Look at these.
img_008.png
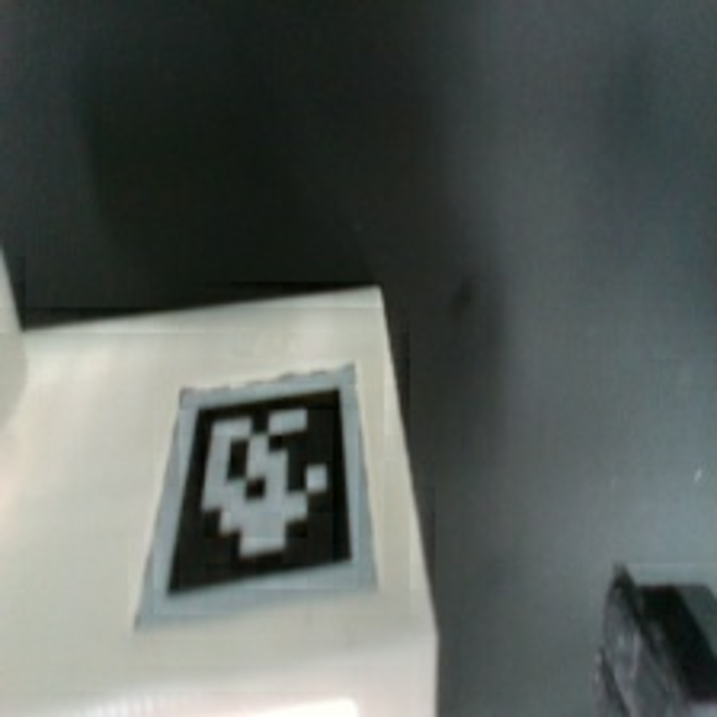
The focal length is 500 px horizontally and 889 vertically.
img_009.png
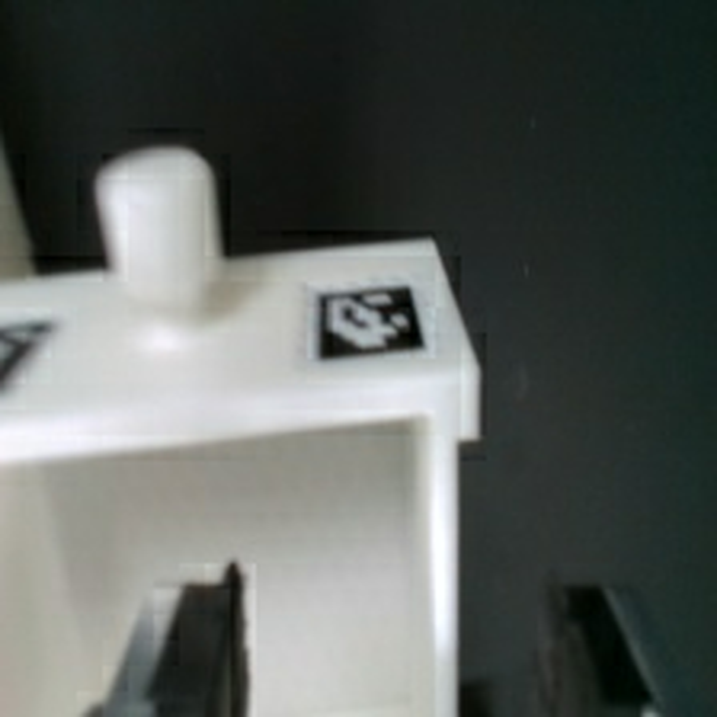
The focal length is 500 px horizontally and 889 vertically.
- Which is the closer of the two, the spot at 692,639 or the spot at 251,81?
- The spot at 251,81
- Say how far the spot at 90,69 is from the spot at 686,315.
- About 21.5 centimeters
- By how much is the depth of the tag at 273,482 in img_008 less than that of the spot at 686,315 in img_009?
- 13.1 centimeters
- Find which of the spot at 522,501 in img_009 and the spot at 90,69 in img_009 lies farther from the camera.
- The spot at 522,501 in img_009
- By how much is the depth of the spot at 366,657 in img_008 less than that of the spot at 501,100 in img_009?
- 12.0 centimeters
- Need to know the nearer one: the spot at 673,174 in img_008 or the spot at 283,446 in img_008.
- The spot at 283,446 in img_008
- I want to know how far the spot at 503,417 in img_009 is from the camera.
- About 19.9 centimeters
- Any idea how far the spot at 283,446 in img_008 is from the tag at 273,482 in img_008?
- About 0.4 centimeters
